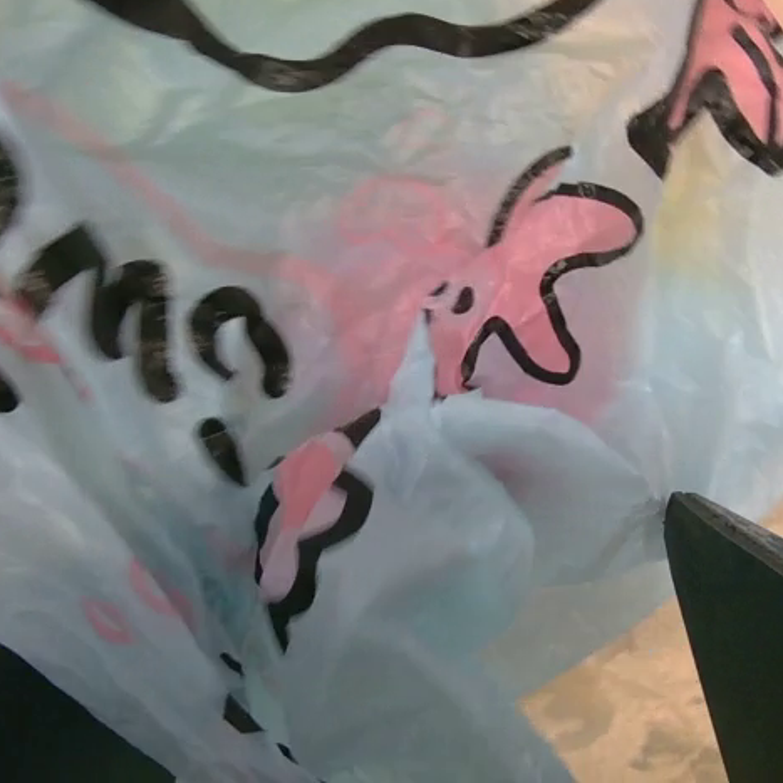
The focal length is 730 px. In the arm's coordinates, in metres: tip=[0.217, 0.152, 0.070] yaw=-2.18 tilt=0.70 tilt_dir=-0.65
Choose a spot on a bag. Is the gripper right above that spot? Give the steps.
Bag: pixel (282, 287)
Spot straight below the gripper: (446, 463)
Offset right in the picture ≈ -0.041 m
Offset up in the picture ≈ 0.047 m
Picture right, in the arm's axes = (cos(yaw), sin(yaw)) = (cos(-2.18), sin(-2.18)) = (-0.572, -0.820)
Picture up, in the arm's axes = (-sin(yaw), cos(yaw)) = (0.820, -0.572)
Move = offset right × picture right + offset up × picture up = -0.041 × (-0.572, -0.820) + 0.047 × (0.820, -0.572) = (0.062, 0.007) m
Target = tip + move = (0.217, 0.152) + (0.062, 0.007) = (0.279, 0.159) m
Distance to move = √(0.062² + 0.007²) = 0.062 m
Lined up (within 0.02 m)? 0.062 ≥ 0.02, so no
